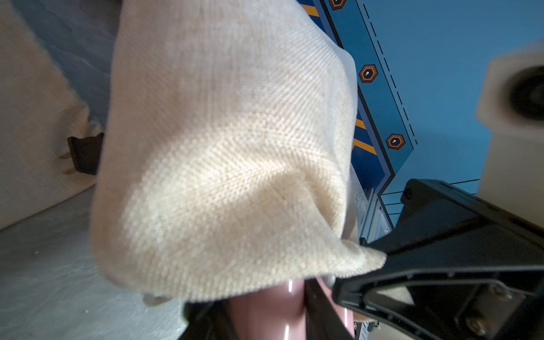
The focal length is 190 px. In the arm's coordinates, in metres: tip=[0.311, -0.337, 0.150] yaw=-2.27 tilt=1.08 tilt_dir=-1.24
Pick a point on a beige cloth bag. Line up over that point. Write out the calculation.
Beige cloth bag: pixel (231, 143)
Where the gripper would land: (171, 264)
Offset right in the picture ≈ -0.047 m (as if seen from straight overhead; perspective puts the point's pixel right of the landing spot)
Offset up in the picture ≈ 0.037 m
Picture right, in the arm's axes = (cos(yaw), sin(yaw)) = (cos(-2.27), sin(-2.27)) = (-0.644, -0.765)
Picture up, in the arm's axes = (-sin(yaw), cos(yaw)) = (0.765, -0.644)
Move = offset right × picture right + offset up × picture up = -0.047 × (-0.644, -0.765) + 0.037 × (0.765, -0.644) = (0.059, 0.012) m
Target = tip + move = (0.311, -0.337) + (0.059, 0.012) = (0.370, -0.325) m
Distance to move = √(0.059² + 0.012²) = 0.060 m
Lined up to begin with (within 0.02 m)? 0.060 ≥ 0.02, so no
